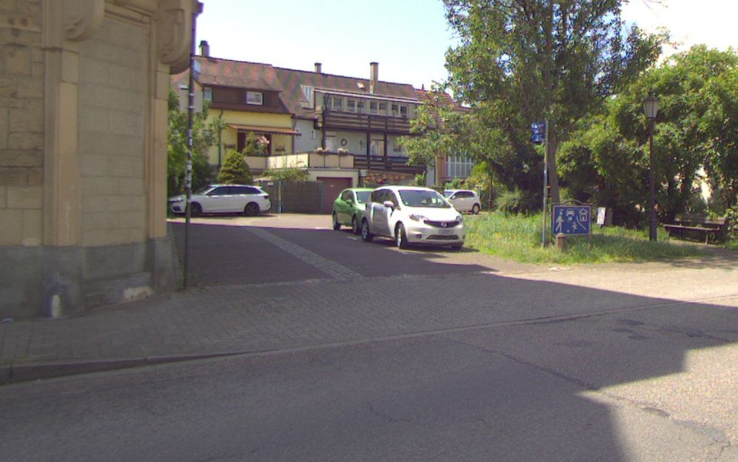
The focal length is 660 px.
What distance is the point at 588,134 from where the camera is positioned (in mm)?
21903

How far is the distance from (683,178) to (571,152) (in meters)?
4.38

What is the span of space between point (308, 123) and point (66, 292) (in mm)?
39706

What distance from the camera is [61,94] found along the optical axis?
8.18 meters

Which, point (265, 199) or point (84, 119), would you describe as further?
point (265, 199)

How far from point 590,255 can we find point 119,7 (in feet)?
32.3

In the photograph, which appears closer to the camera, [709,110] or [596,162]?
[709,110]

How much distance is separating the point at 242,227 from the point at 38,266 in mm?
13273

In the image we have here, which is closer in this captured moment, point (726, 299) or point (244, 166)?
point (726, 299)

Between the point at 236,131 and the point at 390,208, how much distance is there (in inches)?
1173

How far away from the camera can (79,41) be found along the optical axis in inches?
331

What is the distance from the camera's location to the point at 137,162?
30.7ft

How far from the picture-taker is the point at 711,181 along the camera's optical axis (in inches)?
758

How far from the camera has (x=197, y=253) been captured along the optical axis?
13764mm

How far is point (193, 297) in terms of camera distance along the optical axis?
9176mm

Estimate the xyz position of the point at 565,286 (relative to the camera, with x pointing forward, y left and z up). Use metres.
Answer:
(10.11, -3.06, -0.85)

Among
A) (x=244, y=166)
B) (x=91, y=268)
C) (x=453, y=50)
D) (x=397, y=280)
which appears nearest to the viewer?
(x=91, y=268)

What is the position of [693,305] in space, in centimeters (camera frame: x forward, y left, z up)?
(842, -433, -97)

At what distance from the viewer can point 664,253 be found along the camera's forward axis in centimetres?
1433

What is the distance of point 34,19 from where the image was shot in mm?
8077

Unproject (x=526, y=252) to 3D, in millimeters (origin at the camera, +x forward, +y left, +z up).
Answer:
(14078, -3417, -454)

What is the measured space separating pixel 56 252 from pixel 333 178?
3154 centimetres

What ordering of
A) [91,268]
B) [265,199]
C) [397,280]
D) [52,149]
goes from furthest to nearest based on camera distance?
[265,199]
[397,280]
[91,268]
[52,149]
